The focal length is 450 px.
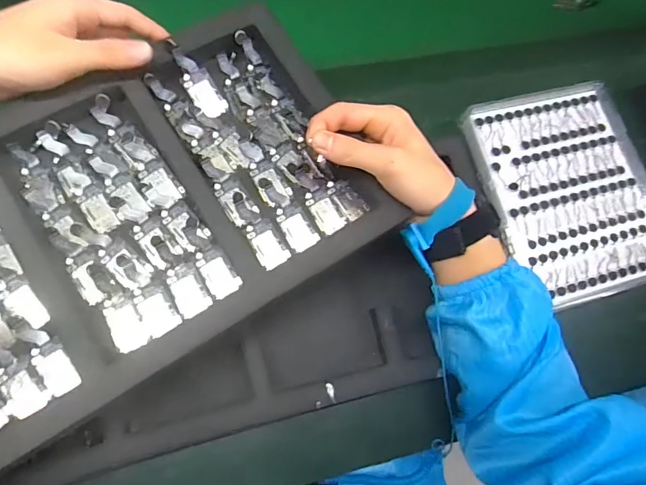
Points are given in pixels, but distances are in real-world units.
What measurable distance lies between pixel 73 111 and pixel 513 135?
15.76 inches

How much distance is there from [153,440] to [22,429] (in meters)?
0.106

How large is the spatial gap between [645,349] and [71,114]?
23.69 inches

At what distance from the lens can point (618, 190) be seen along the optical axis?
453 millimetres

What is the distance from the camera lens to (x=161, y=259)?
33.0cm

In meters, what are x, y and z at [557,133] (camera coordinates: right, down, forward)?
(0.245, -0.114, 0.463)

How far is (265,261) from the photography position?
1.114 feet

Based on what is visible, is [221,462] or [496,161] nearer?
[221,462]

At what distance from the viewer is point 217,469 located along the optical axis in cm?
38.5

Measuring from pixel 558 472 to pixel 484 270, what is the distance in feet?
0.478

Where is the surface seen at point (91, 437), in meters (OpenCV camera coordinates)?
(-0.179, 0.151, 0.353)

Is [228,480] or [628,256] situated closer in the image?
[228,480]

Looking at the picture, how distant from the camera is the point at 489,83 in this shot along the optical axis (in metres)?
0.486

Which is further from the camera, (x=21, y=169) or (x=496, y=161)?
(x=496, y=161)

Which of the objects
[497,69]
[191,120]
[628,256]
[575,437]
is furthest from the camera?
[497,69]

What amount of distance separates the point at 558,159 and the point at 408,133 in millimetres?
216

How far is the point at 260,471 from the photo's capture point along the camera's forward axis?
1.274 ft

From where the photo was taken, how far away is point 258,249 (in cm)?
34.2

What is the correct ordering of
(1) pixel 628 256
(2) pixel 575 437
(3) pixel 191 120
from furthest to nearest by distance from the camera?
(1) pixel 628 256
(3) pixel 191 120
(2) pixel 575 437

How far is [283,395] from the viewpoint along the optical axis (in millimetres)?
371

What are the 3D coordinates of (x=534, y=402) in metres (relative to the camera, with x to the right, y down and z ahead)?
(0.155, 0.117, 0.325)

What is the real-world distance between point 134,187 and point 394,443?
1.019ft

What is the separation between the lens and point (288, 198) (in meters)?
0.351
